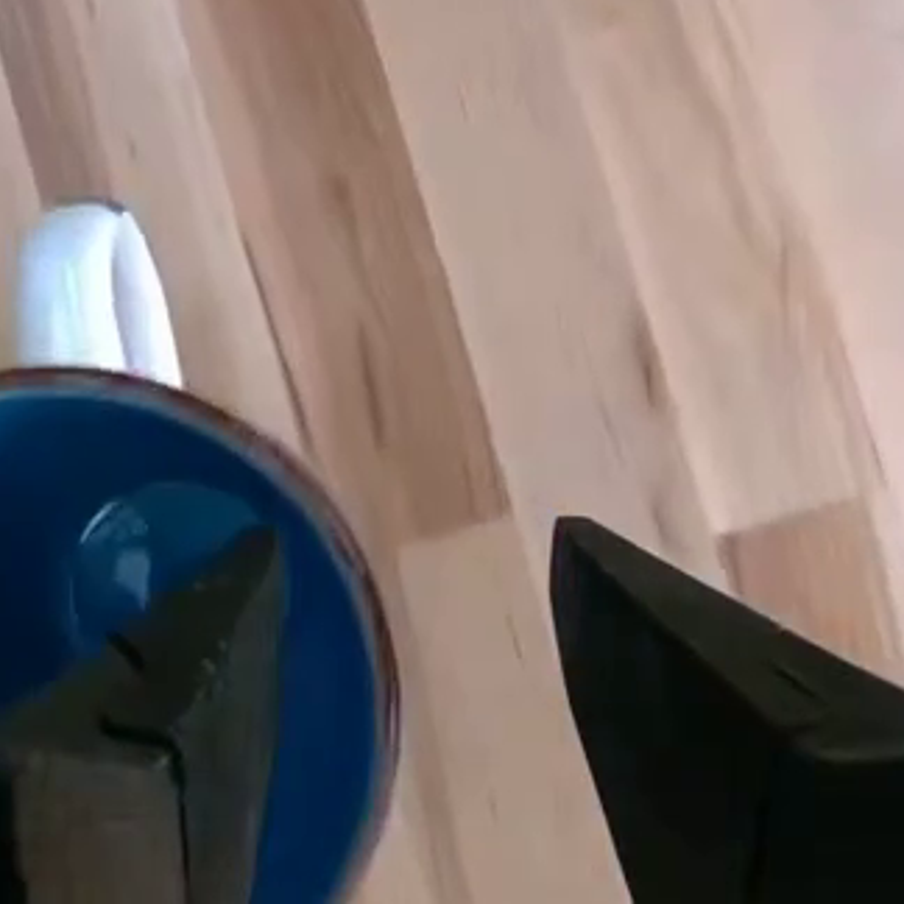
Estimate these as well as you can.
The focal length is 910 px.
**Question:** How far must the end effector move forward until its tips are level with the white handle @ <73, 291>?
**Answer:** about 1.4 inches

**Question:** For alignment with the white handle @ <73, 291>, how much vertical motion in the tool frame does the gripper need?
**Answer:** up by 0.9 inches

**Question:** Which way should I jog the tool to line it up with the white handle @ <73, 291>, left or right?
**Answer:** left

